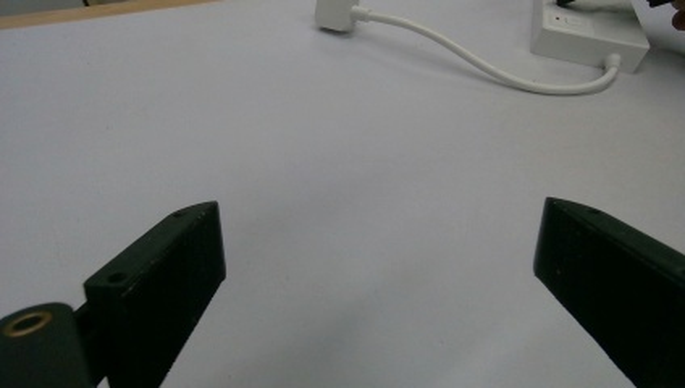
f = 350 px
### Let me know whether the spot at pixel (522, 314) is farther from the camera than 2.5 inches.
Yes.

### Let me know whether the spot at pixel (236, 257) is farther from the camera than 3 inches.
Yes.

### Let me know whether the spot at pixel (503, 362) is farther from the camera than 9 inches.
No.

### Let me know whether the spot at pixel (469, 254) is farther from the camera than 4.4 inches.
Yes.

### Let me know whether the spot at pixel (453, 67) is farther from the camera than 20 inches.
No.

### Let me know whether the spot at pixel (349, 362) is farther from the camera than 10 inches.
No.

